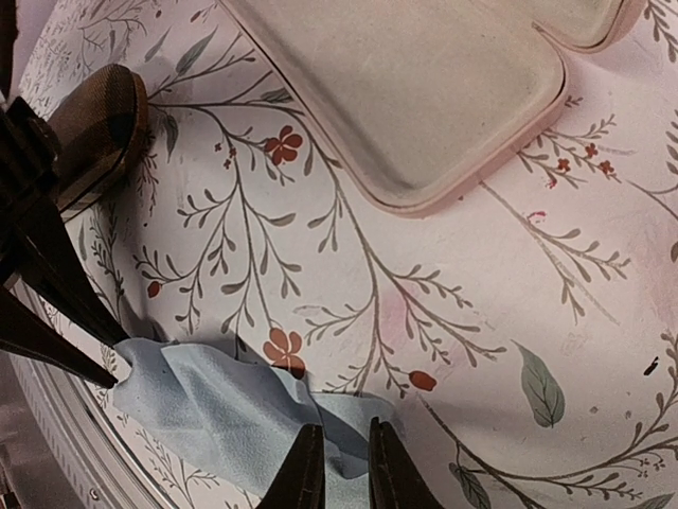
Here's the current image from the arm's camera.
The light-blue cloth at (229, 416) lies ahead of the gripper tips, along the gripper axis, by 21 mm.
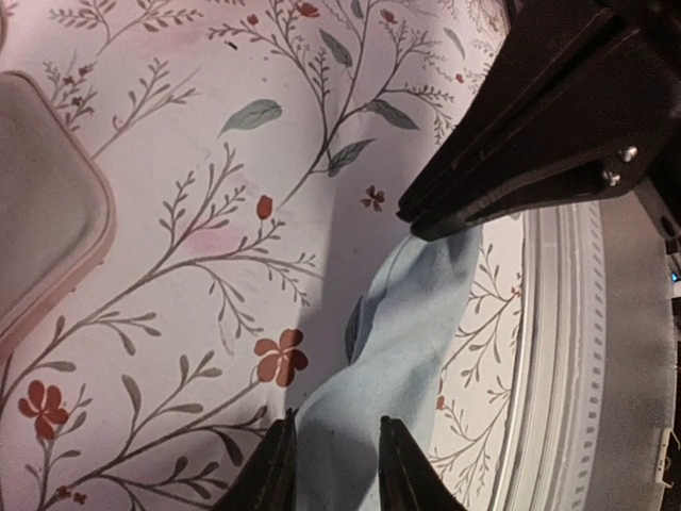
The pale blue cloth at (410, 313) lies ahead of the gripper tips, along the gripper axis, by 40 mm.
